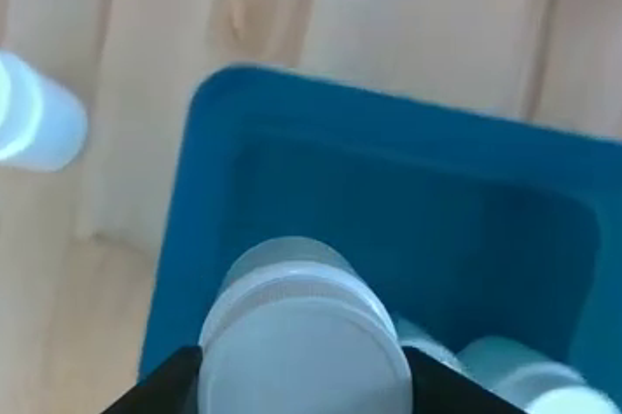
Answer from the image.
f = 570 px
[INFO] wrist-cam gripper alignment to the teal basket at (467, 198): Right 8.2cm and up 0.2cm
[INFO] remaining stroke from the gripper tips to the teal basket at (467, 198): 15.2cm
